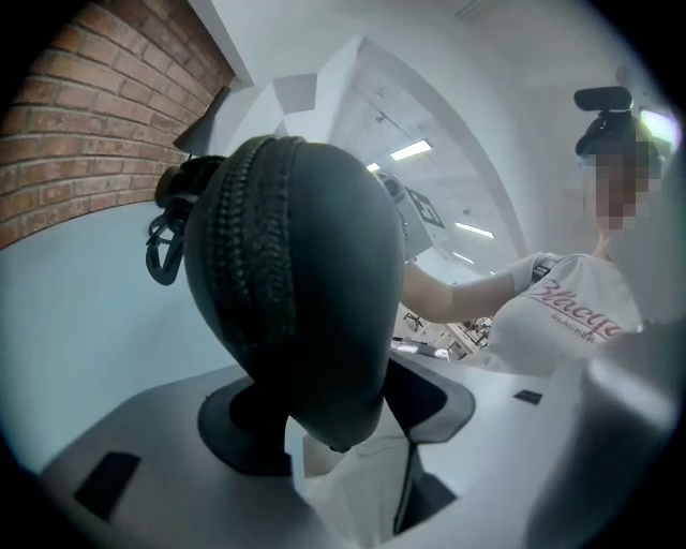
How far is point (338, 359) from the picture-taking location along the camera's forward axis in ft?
0.205

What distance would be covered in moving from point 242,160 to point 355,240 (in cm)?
5.0

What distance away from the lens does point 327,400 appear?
2.74 inches

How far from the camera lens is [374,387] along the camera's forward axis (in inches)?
3.01

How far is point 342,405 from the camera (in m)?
0.072

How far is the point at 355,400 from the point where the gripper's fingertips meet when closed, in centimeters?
4.0

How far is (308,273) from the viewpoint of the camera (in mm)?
53

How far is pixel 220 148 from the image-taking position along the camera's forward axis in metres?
0.538

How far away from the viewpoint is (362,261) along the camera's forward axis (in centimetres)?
5.5

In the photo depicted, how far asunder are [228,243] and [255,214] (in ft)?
0.042

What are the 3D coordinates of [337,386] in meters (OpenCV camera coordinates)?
(-0.002, 0.053, 0.067)

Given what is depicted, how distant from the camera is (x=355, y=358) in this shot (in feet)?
0.211

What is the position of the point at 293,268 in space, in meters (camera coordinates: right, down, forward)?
(-0.015, -0.002, 0.052)

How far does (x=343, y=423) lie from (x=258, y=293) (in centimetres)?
9.3

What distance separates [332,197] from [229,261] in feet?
0.129

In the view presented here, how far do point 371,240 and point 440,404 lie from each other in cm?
7.5

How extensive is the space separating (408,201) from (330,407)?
0.177 meters

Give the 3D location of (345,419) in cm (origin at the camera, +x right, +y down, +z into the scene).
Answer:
(0.3, 8.6, 7.7)

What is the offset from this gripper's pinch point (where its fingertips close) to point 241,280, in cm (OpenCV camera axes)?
(-4.0, -5.1, -6.1)

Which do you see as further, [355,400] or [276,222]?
[355,400]

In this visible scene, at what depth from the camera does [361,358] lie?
65 millimetres

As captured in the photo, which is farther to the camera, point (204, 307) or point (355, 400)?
point (355, 400)
